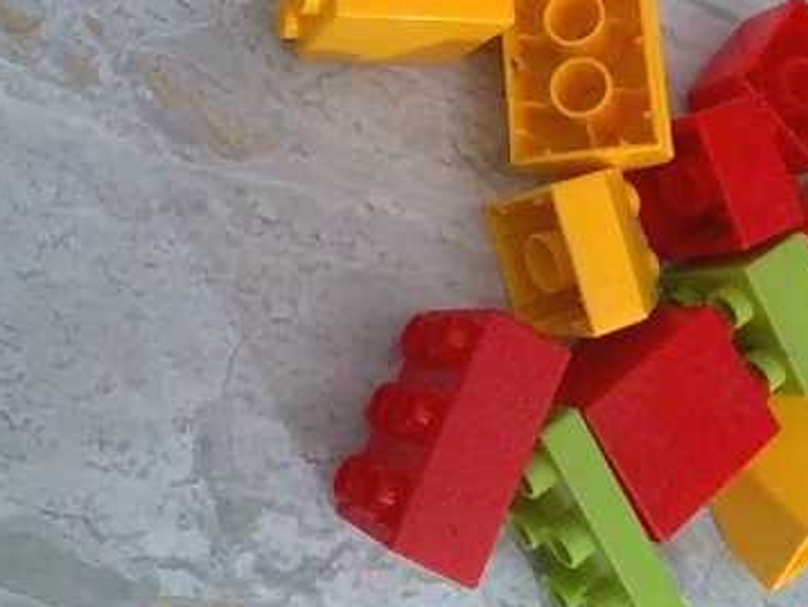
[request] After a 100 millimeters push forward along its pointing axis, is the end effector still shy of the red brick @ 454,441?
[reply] No.
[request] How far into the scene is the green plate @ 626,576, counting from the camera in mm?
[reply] 169
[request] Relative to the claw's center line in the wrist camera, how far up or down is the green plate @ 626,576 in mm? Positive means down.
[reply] 70
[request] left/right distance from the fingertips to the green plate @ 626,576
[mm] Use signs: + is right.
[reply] 49
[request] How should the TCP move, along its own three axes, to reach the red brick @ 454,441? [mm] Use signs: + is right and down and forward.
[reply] (15, 41, 57)
